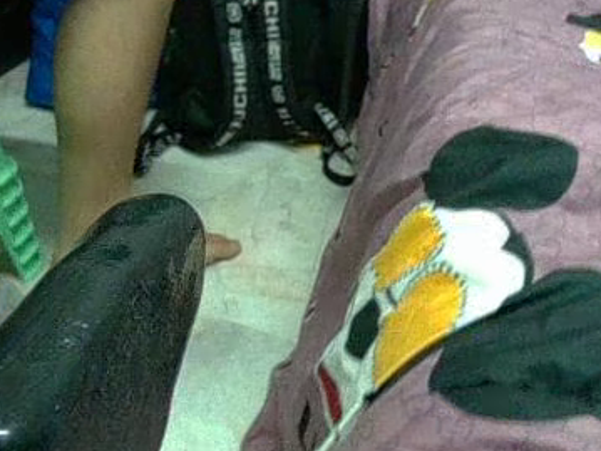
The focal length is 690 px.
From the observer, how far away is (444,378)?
0.954 ft

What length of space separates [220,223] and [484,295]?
0.720 m

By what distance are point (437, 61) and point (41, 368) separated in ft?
1.878

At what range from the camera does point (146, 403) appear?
0.274 feet

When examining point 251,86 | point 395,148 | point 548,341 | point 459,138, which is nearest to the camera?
point 548,341

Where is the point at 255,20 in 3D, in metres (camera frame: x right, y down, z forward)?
(-0.069, -0.316, 1.052)

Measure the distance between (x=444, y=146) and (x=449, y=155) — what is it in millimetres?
12

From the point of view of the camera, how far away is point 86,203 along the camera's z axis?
818 millimetres

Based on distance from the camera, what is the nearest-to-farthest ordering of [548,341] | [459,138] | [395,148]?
[548,341]
[459,138]
[395,148]

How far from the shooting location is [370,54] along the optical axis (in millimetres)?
1092

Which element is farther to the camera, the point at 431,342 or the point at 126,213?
the point at 431,342

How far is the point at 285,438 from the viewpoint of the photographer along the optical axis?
615mm

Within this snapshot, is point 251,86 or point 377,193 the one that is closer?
point 377,193

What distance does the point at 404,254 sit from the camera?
0.405 metres

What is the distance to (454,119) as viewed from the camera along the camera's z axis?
47.9 cm

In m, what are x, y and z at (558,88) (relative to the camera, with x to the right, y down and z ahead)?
(0.200, -0.107, 0.505)

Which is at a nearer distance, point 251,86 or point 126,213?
point 126,213

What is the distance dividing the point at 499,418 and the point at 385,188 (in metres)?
0.253

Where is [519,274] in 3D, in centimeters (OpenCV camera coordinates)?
(10.8, 2.4, 32.5)

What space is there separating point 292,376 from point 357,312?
244 millimetres

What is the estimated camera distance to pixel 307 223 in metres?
1.018

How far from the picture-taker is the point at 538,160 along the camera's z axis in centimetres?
39.0

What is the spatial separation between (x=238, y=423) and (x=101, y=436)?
0.720 meters
